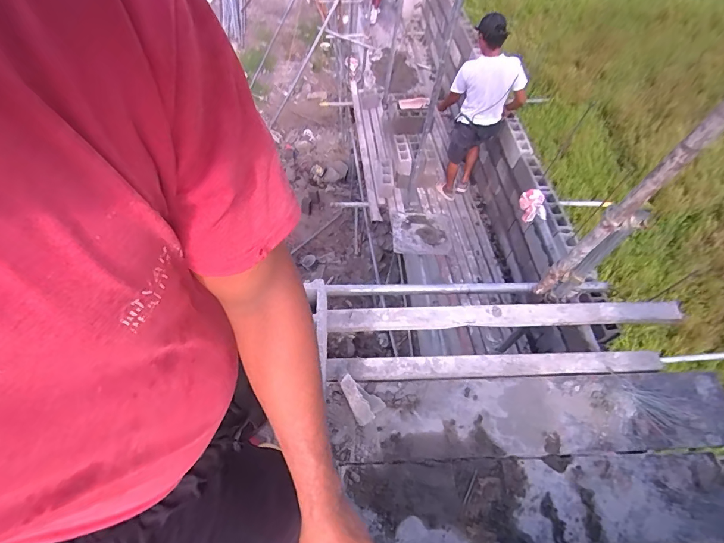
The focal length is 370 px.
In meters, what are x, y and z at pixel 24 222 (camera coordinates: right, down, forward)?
(-0.134, -0.019, 0.148)

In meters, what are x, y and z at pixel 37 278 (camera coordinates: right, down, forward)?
(-0.140, 0.003, 0.161)

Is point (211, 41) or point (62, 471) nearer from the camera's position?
point (211, 41)

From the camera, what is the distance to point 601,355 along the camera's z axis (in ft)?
4.941

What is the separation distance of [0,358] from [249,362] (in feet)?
0.769

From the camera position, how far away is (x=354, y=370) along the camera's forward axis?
138.5 cm

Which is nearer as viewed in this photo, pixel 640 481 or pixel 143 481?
pixel 143 481

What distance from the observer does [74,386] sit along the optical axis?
21.4 centimetres

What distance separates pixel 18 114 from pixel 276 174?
0.160m

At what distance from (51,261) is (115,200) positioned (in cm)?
3.7

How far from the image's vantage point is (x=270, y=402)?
0.392 m

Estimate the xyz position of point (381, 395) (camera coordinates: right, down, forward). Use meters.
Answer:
(0.070, 0.451, 1.360)

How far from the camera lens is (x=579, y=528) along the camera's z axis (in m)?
1.194

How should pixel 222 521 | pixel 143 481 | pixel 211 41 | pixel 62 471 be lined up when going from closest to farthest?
pixel 211 41, pixel 62 471, pixel 143 481, pixel 222 521

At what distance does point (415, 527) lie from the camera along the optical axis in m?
1.169

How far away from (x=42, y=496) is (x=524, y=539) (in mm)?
1369

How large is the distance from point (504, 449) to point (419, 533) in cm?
40.1

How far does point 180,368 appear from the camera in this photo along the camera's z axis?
12.29 inches

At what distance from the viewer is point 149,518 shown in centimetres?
42.9

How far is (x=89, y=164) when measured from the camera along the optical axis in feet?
0.522

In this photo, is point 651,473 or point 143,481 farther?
point 651,473

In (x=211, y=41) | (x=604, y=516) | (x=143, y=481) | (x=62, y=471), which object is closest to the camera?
(x=211, y=41)

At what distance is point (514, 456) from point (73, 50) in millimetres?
1505
